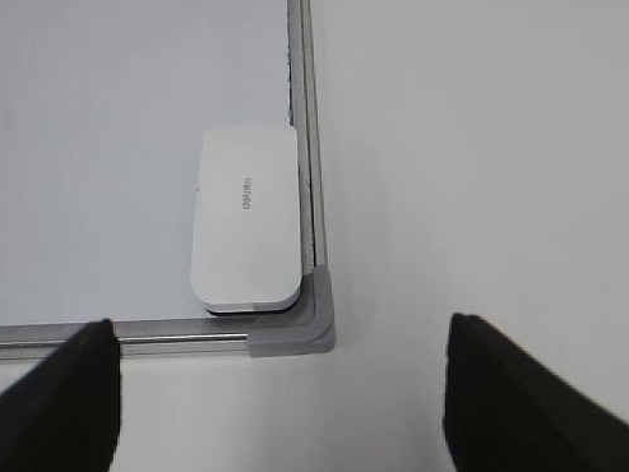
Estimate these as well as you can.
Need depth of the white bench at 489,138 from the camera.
17 inches
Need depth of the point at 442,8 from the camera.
21 inches
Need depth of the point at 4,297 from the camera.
14 inches
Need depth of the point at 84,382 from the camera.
4 inches
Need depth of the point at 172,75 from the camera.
19 inches
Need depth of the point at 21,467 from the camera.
3 inches
